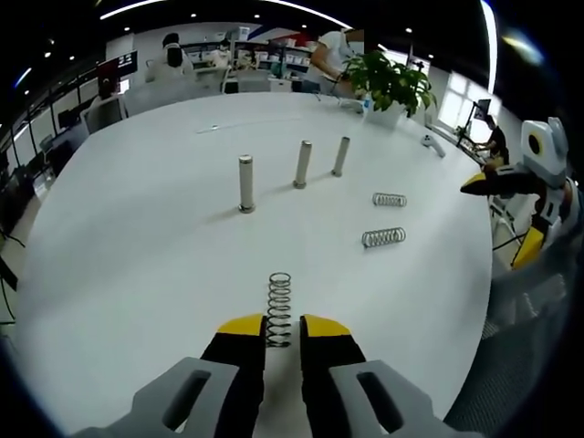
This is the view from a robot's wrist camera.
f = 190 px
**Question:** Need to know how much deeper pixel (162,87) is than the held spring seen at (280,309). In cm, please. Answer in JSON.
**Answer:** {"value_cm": 59.4}

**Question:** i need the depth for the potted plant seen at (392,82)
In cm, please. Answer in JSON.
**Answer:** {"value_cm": 48.0}

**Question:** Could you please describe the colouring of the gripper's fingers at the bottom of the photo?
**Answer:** The fingers are black and grey with yellow patches near their tips.

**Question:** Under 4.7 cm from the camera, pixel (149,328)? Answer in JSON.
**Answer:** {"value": false}

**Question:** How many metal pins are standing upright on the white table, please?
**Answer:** There are three metal pins standing upright on the table.

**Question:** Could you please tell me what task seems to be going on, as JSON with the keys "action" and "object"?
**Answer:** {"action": "picking up or placing", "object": "metal coil spring"}

